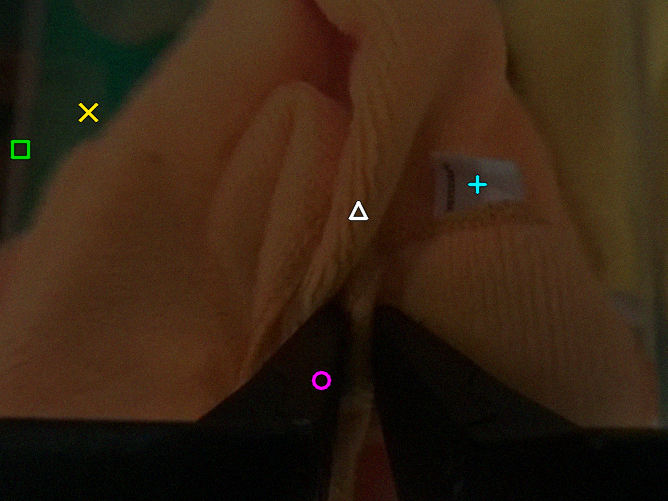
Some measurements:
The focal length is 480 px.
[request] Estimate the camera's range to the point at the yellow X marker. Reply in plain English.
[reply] The camera is 7.3 inches from the point at the yellow X marker.
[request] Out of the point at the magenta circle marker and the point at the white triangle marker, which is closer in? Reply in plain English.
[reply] Should be the point at the magenta circle marker.
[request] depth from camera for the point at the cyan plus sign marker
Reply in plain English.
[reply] It's roughly 4.1 inches from the lens.
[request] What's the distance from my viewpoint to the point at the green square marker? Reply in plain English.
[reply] Close to 7.7 inches.
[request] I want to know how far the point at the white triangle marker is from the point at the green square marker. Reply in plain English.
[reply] The distance is about 6.8 inches.
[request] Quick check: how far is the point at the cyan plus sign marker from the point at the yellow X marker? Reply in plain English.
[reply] Somewhere around 6.2 inches.
